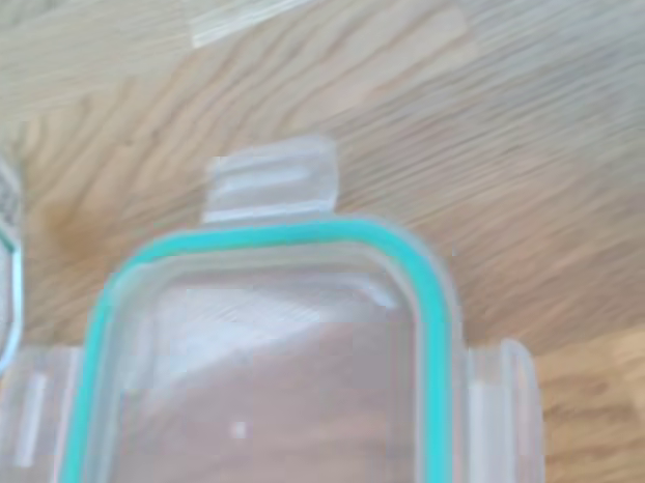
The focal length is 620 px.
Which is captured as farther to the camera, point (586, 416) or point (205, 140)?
point (205, 140)

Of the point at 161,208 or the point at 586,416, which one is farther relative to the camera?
the point at 161,208

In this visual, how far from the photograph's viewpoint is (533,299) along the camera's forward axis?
197mm

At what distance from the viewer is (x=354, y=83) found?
0.23m

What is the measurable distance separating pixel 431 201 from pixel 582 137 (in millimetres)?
53

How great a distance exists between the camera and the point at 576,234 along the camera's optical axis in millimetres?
199

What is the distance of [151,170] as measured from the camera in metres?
0.24

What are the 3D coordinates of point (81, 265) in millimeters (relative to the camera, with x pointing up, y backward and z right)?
(-9, -241, -92)

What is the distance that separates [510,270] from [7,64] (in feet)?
0.76

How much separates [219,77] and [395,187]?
87 millimetres

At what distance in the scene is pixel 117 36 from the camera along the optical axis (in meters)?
0.27

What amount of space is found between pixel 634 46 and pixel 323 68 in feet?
0.36

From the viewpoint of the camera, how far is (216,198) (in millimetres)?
234

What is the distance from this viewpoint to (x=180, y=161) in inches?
9.55

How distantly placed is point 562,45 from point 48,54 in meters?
0.21

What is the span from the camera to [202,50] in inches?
10.05

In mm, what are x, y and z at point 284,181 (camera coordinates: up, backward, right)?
(22, -229, -14)

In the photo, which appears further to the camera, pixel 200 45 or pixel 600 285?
pixel 200 45

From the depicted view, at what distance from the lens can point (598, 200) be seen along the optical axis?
200mm

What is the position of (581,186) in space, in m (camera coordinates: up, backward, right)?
(0.018, -0.203, 0.084)

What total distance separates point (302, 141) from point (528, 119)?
8.0cm
